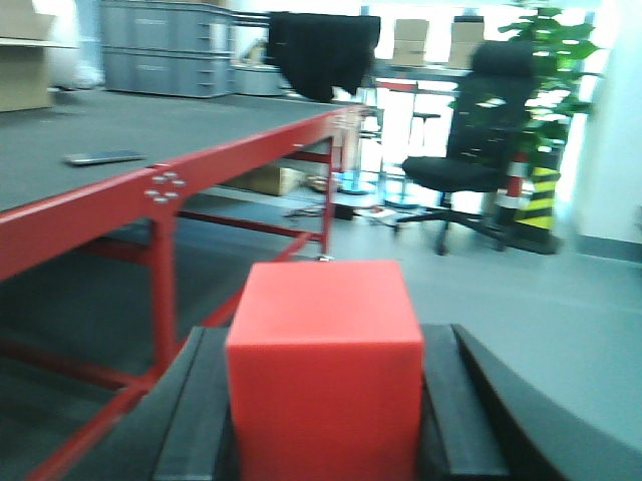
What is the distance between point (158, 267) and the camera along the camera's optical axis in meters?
1.230

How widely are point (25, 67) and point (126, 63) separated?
2.636 feet

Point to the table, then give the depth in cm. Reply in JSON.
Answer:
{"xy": [91, 214], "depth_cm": 98.8}

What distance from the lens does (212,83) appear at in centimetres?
257.8

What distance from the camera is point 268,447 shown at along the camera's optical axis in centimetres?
9.2

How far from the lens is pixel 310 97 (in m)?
2.745

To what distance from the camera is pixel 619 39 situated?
2.815 metres

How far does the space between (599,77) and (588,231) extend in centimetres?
95.7

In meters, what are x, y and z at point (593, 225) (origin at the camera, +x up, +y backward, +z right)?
(-0.018, -2.866, 1.562)

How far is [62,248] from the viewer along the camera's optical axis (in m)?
0.876

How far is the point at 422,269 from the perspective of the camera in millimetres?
2600

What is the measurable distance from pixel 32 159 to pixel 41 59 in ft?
3.066

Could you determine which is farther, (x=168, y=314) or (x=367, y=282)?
(x=168, y=314)

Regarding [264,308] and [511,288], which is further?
[511,288]

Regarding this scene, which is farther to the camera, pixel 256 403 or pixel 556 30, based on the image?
pixel 556 30

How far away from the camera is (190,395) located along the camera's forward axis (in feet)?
0.306

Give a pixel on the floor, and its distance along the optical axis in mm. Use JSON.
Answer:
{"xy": [562, 302], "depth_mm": 2310}

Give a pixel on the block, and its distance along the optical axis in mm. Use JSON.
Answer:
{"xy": [323, 366], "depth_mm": 84}

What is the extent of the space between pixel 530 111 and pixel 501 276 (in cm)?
104.8

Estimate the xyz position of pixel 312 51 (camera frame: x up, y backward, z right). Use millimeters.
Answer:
(914, -2645, -46)
